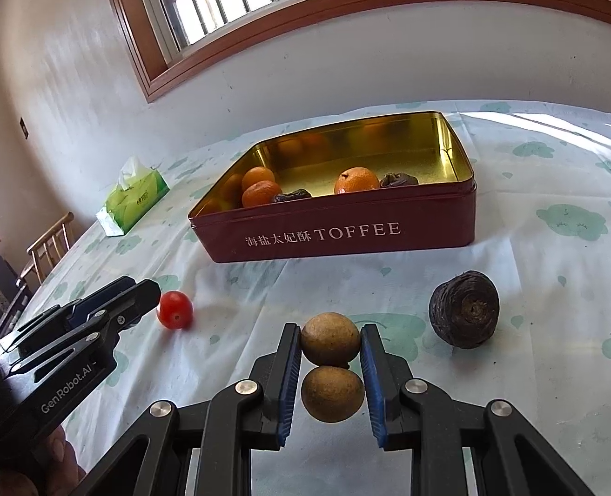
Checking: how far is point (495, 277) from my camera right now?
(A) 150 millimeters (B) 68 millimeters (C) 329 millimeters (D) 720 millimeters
(A) 150 millimeters

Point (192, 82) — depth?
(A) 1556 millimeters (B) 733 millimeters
(B) 733 millimeters

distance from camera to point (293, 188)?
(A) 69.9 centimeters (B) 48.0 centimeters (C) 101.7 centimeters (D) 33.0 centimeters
(D) 33.0 centimeters

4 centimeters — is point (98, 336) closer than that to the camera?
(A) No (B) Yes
(A) No

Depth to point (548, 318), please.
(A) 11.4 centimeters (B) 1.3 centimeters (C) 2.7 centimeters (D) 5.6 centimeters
(A) 11.4 centimeters

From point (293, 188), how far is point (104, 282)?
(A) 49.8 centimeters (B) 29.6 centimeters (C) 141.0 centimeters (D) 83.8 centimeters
(B) 29.6 centimeters

